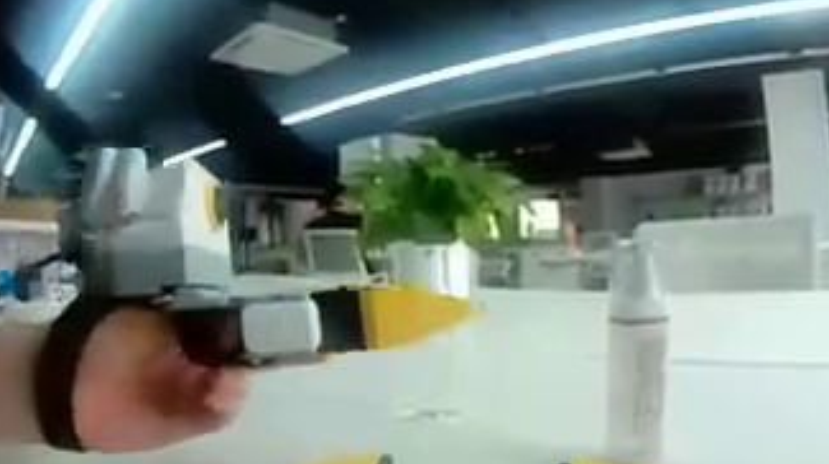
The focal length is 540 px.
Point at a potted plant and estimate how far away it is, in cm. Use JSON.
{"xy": [427, 202], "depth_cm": 98.5}
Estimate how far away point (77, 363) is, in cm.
19.0
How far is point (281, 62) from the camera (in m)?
4.25
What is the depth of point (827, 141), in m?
4.74
